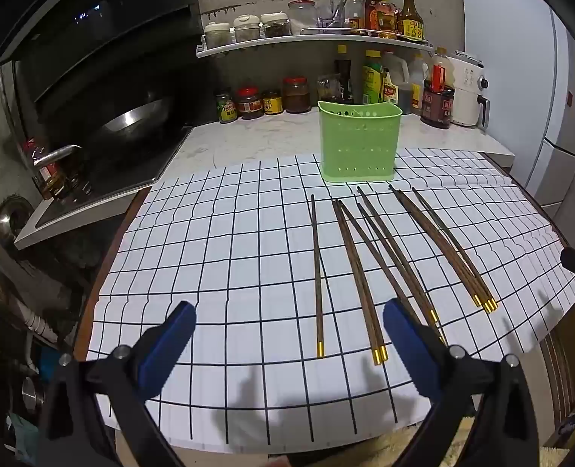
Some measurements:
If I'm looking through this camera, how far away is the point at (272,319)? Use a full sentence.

Measured from the camera, the point at (272,319) is 0.241 metres away.

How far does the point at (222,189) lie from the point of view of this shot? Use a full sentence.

The point at (222,189) sits 0.432 metres from the camera.

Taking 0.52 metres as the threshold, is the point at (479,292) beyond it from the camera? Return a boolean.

False

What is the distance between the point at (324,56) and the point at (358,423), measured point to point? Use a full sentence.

The point at (358,423) lies at a distance from the point at (324,56) of about 0.961 metres.

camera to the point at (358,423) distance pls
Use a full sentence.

The point at (358,423) appears at a camera distance of 0.153 metres.

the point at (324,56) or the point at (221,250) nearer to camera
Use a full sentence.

Comparing the point at (324,56) and the point at (221,250), the smaller distance from the camera belongs to the point at (221,250).

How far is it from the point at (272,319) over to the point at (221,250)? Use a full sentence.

The vector from the point at (272,319) to the point at (221,250) has a length of 0.131 metres.

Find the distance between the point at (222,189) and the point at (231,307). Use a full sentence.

The real-world distance between the point at (222,189) and the point at (231,307) is approximately 0.253 metres.

